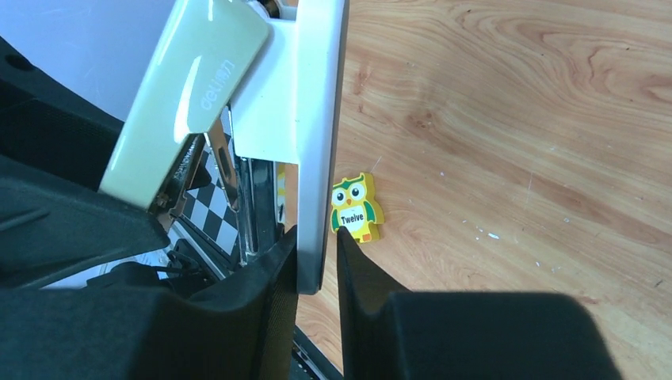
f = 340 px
Would you say the yellow owl block @ (355,207) sits under 500 mm away from the camera? Answer: yes
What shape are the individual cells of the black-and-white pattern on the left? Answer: They are squares.
The spot at (425,279) — depth? Answer: 319 mm
What's the range from the camera to the point @ (231,169)? Answer: 121 mm
From the camera, how far is the green cover @ (190,95)? Answer: 94 mm
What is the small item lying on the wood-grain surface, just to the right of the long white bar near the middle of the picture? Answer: It is a yellow owl-shaped block with the word "Twelve" on it.
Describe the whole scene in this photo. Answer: Black gripper fingers reach in from the left and bottom, with a white and pale green device marked "deli" between them. Below is a wood-grain surface with a small yellow owl-shaped piece on it. A black-and-white checked pattern and a pale bluish area are visible on the left.
